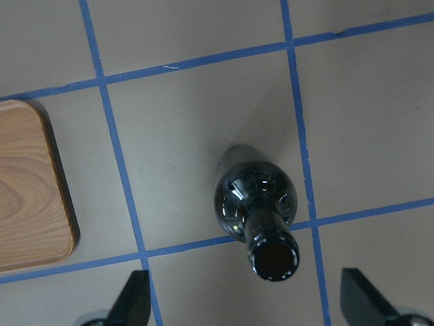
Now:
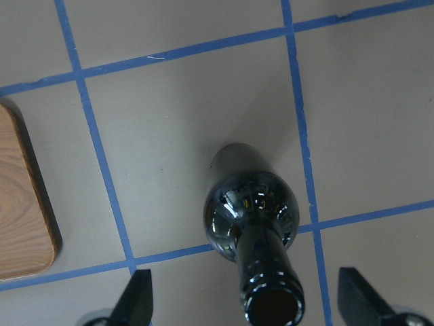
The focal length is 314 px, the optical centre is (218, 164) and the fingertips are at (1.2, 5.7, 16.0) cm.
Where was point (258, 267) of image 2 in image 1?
[261, 230]
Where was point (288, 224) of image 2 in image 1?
[287, 209]
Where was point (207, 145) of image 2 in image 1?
[215, 146]
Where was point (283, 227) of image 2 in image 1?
[283, 211]
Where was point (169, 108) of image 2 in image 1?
[181, 112]
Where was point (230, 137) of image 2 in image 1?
[235, 139]
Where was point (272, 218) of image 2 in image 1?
[274, 199]
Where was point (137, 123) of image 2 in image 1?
[153, 125]
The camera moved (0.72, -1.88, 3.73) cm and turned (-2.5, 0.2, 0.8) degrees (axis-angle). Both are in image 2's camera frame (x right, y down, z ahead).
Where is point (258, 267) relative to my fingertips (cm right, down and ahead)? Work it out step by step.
Match in image 1: (261, 230)
Lens distortion: small
Corrected for the turn = (261, 230) rotated by (2.5, -0.2, -0.8) degrees = (260, 215)
Parallax in y = 215 − 267 = -52 px
Pixels from centre = 215 − 164 = 51 px
Depth = (focal length × move down − pixels from centre × move ahead) ÷ parallax = (314 × (-1.88) − 51 × 3.73) ÷ (-52) = (-590.32 − 190.23) ÷ (-52) = -780.55 ÷ (-52) = 15.0 cm
Right of the camera = (x − centre x) × depth ÷ focal length = (258 − 218) × 15.0 ÷ 314 = 1.9 cm
Down from the camera = (y − centre y) × depth ÷ focal length = (267 − 164) × 15.0 ÷ 314 = 4.9 cm
Offset = (right, down, depth) − fingertips = (1.9, 4.9, 15.0) − (1.2, 5.7, 16.0) = (0.7, -0.8, -1.0) cm
Would closing now pinch that exact spot? yes
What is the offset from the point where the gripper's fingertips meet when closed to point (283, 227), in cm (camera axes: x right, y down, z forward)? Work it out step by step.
Match in image 1: (283, 211)
Lens distortion: small
Corrected for the turn = (283, 211) rotated by (2.5, -0.2, -0.8) degrees = (282, 196)
Parallax in y = 196 − 227 = -31 px
Pixels from centre = 196 − 164 = 32 px
Depth = (focal length × move down − pixels from centre × move ahead) ÷ parallax = (314 × (-1.88) − 32 × 3.73) ÷ (-31) = (-590.32 − 119.36) ÷ (-31) = -709.68 ÷ (-31) = 22.9 cm
Right of the camera = (x − centre x) × depth ÷ focal length = (283 − 218) × 22.9 ÷ 314 = 4.7 cm
Down from the camera = (y − centre y) × depth ÷ focal length = (227 − 164) × 22.9 ÷ 314 = 4.6 cm
Offset = (right, down, depth) − fingertips = (4.7, 4.6, 22.9) − (1.2, 5.7, 16.0) = (3.5, -1.1, 6.9) cm
Would closing now pinch that exact spot? no
